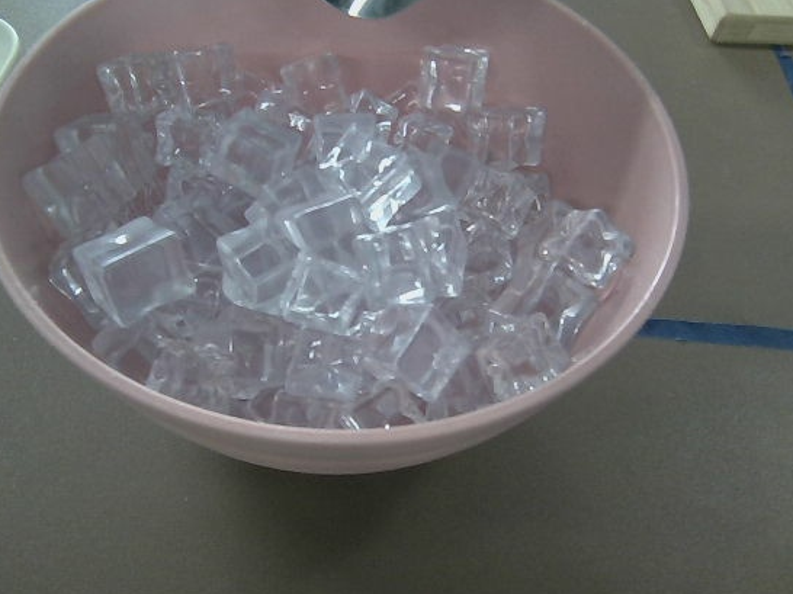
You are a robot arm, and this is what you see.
Must the wooden board located at 744,9 go left or right to be in the horizontal centre of the picture?
left
In this image, would the ice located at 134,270 be right or left of the wooden board located at 744,9?
left
Please say whether the ice is too wide for gripper fingers that open to 0.06 metres. Return a boolean.
false
Thinking about the wooden board located at 744,9, would the ice need to go farther away from the camera or closer to the camera to end up in the same spot?
farther
To reach the wooden board located at 744,9 in this image, which way should the ice go vertically?
up
